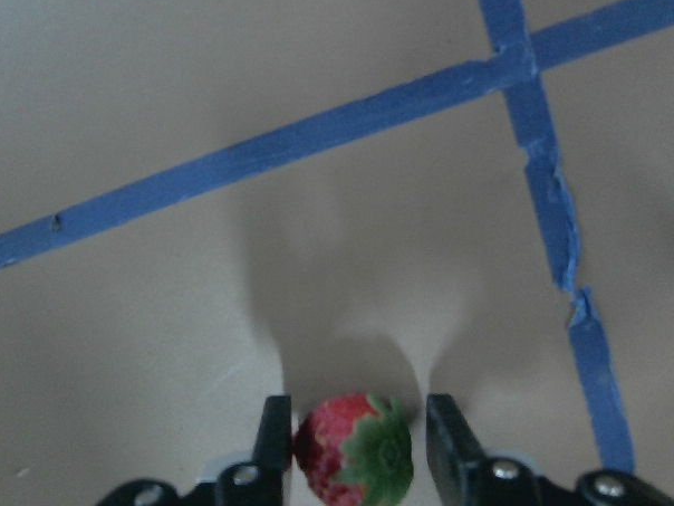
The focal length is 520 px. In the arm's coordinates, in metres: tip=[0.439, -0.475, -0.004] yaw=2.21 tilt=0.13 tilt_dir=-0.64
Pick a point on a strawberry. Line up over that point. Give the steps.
Strawberry: at (353, 444)
Spot straight below the gripper: (357, 426)
Error right in the image: about 0.001 m
Error up in the image: about 0.009 m, after correcting for the viewing angle (in raw pixels, the point is below the landing spot)
Image right, in the arm's axes = (cos(yaw), sin(yaw)) = (cos(2.21), sin(2.21)) = (-0.597, 0.803)
Image up, in the arm's axes = (-sin(yaw), cos(yaw)) = (-0.803, -0.597)
Move = error right * image right + error up * image up = 0.001 * (-0.597, 0.803) + 0.009 * (-0.803, -0.597) = (-0.008, -0.005) m
Goal = tip + move = (0.439, -0.475) + (-0.008, -0.005) = (0.431, -0.480) m
Length of the move = sqrt((-0.008)^2 + (-0.005)^2) = 0.009 m
Already lined up (within 0.02 m)? 0.009 < 0.02, so yes
